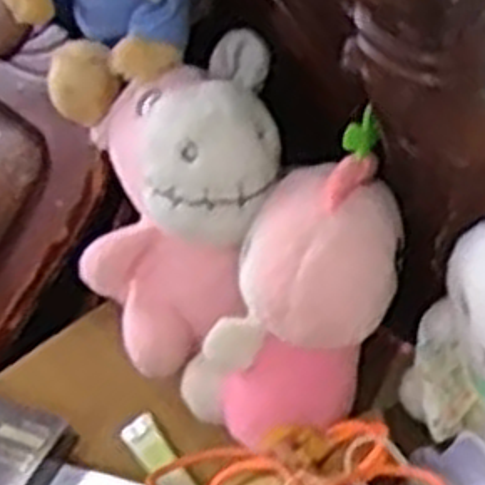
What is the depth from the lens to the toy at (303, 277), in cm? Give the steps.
Edge pixels: (376, 122), (232, 439)
True size parallel to the image plane ≈ 24.0 cm
Size in pixels = √((376 - 232)² + (439 - 122)²) = 348 px
Focal length ≈ 1160 px
Distance = focal length × true size / size in pixels = 1160 × 24.0 / 348 = 80.0 cm
